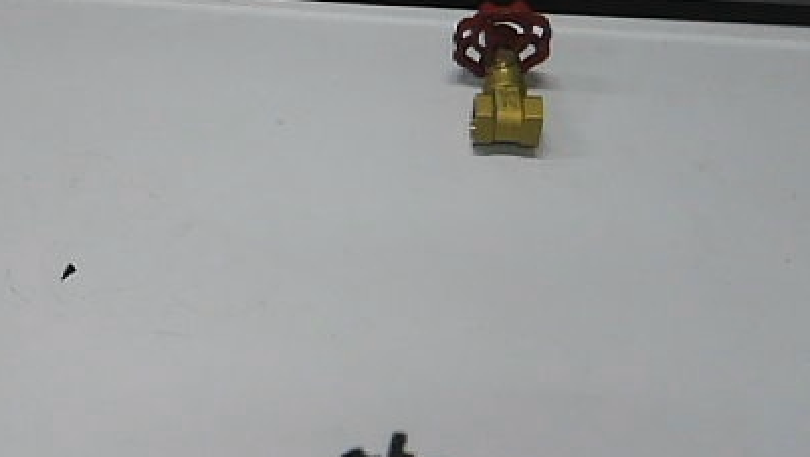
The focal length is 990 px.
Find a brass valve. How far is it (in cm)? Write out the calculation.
Pixel: (503, 41)
Opposite edges: (494, 142), (505, 7)
Apparent size = sqrt((505 - 494)^2 + (142 - 7)^2) = 135 px
True size: about 7.2 cm
Depth = focal length * true size / apparent size = 990 * 7.2 / 135 = 52.8 cm
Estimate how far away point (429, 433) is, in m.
0.381
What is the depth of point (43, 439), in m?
0.369
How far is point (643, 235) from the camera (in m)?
0.464
